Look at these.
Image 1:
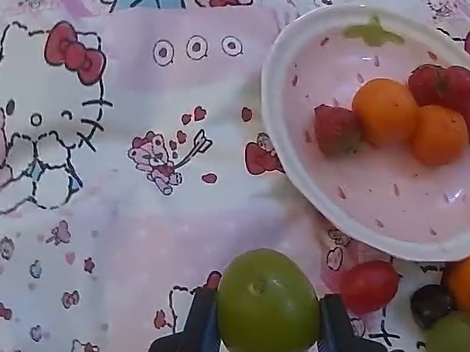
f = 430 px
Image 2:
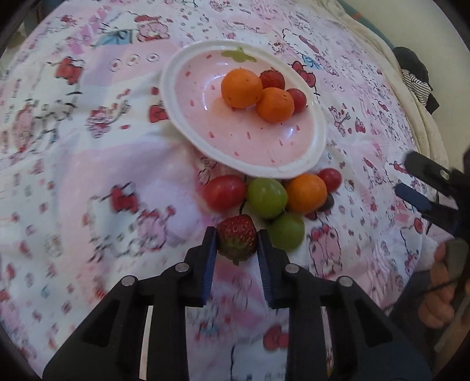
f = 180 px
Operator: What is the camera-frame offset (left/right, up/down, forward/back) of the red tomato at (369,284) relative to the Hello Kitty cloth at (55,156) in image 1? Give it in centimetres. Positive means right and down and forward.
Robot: (17.9, 7.1, 0.0)
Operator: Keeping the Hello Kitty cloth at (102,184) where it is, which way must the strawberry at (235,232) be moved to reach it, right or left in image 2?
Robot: left
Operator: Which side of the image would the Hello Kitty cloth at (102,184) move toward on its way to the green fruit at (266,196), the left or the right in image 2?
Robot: right
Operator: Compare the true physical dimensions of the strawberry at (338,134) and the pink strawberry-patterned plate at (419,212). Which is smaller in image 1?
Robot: strawberry
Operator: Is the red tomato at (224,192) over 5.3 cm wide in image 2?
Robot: No
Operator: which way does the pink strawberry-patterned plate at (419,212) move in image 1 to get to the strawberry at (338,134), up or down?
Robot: up
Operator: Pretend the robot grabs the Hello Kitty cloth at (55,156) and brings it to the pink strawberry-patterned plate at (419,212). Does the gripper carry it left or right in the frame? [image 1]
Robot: right
